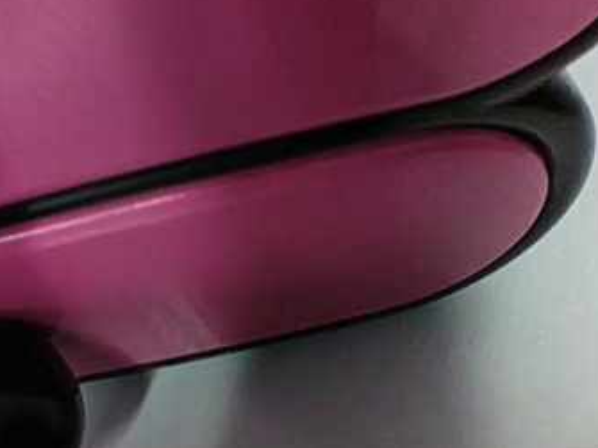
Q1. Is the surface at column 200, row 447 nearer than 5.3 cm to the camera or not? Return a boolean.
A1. False

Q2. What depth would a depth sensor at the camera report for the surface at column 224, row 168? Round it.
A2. 7 cm

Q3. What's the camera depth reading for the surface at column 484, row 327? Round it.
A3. 12 cm

